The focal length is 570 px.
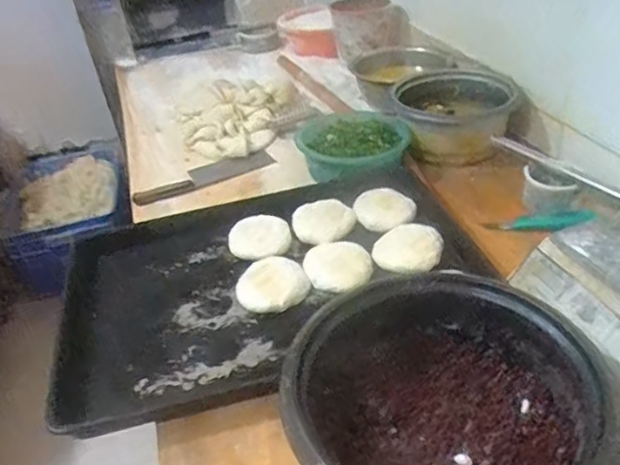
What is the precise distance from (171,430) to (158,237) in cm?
42.0

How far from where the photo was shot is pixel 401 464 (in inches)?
21.80

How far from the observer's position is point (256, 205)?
103.2 cm

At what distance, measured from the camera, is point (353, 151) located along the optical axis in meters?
1.050

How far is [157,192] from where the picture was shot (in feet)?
4.029

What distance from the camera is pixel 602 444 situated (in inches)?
17.67

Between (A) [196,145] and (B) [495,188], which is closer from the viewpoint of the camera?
(B) [495,188]

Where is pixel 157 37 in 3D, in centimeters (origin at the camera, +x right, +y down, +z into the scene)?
(-59.6, -75.9, 221.9)

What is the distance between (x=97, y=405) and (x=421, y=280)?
44.0 cm

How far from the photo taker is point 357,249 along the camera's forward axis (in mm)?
870

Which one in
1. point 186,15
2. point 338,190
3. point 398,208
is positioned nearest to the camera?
point 398,208

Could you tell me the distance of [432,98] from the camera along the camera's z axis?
4.042 ft

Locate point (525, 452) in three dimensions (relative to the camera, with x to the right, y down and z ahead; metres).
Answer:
(0.211, 0.216, 0.558)

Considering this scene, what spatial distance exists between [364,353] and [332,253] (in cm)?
28.0

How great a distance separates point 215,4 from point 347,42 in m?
0.860

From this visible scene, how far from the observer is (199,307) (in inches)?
33.74

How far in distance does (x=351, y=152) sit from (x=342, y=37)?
1.966 feet

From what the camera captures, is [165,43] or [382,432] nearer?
[382,432]

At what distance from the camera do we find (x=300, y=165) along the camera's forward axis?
1.159 metres

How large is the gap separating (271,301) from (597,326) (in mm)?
427

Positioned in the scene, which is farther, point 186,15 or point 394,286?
point 186,15

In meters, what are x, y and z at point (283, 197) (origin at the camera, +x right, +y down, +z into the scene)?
(-0.050, -0.066, 1.061)

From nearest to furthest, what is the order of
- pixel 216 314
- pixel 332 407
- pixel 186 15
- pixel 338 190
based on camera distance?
pixel 332 407 < pixel 216 314 < pixel 338 190 < pixel 186 15
